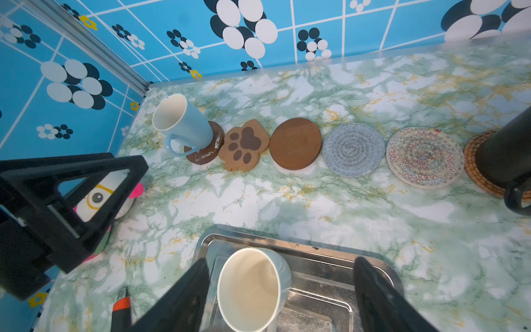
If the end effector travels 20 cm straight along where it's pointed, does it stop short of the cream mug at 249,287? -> nope
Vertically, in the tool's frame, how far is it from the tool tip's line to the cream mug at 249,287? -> You need 19.1 cm down.
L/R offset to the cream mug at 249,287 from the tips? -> Roughly 4.0 cm left.
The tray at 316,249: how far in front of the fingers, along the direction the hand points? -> 15.1 cm.
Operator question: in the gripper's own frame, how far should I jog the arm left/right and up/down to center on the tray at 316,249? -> The in-plane displacement from the gripper axis to the tray at 316,249 amounts to 6.5 cm right and 16.8 cm down.
